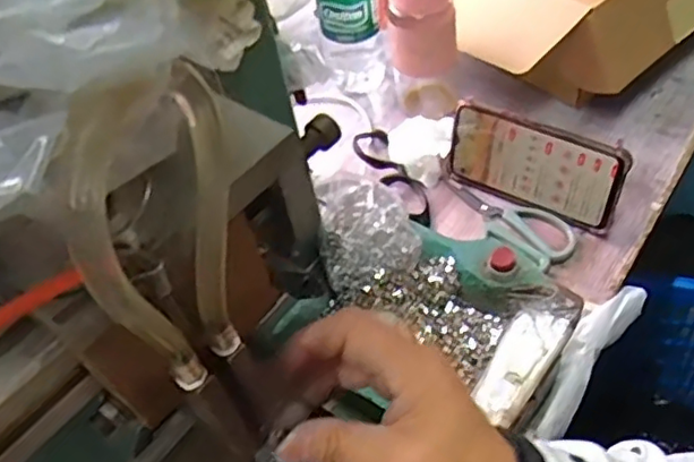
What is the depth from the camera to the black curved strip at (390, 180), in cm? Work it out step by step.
Edge pixels: (356, 134), (431, 223)
Real size parallel to the image plane ≈ 11.4 cm
Size in the image = √((431 − 356)² + (223 − 134)²) = 116 px
Focal length ≈ 670 px
Distance from the camera = focal length × real size ÷ size in the image = 670 × 11.4 ÷ 116 = 65.8 cm
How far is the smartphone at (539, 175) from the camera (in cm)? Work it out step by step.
Edge pixels: (452, 137), (620, 193)
Real size parallel to the image plane ≈ 16.1 cm
Size in the image = √((620 − 452)² + (193 − 137)²) = 177 px
Distance from the camera = focal length × real size ÷ size in the image = 670 × 16.1 ÷ 177 = 60.9 cm
